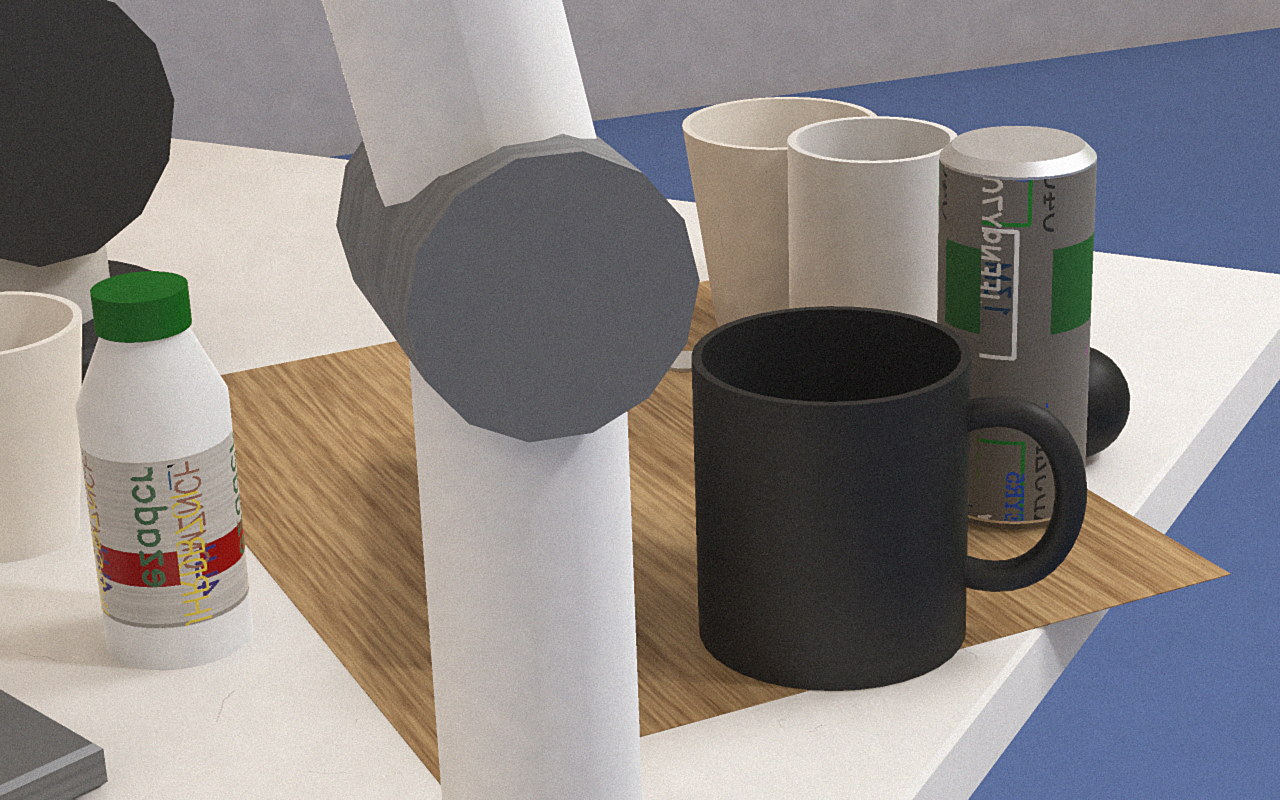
Question: Which is closer to where the photo was taken from, the spot at pixel (689, 125) or the bottle at (161, 481)?
(1) the bottle at (161, 481)
(2) the spot at pixel (689, 125)
Answer: (1) the bottle at (161, 481)

Question: Which is closer to where the photo was taken from, the can at (1018, 298) or the spot at pixel (126, 241)?
(1) the spot at pixel (126, 241)
(2) the can at (1018, 298)
Answer: (2) the can at (1018, 298)

Question: Which is closer to where the photo was taken from, the spot at pixel (468, 509) or the mug at (850, 495)?
(1) the mug at (850, 495)
(2) the spot at pixel (468, 509)
Answer: (2) the spot at pixel (468, 509)

Question: Which is closer to where the photo was taken from, the spot at pixel (448, 725) or the spot at pixel (903, 488)?
(1) the spot at pixel (448, 725)
(2) the spot at pixel (903, 488)
Answer: (1) the spot at pixel (448, 725)

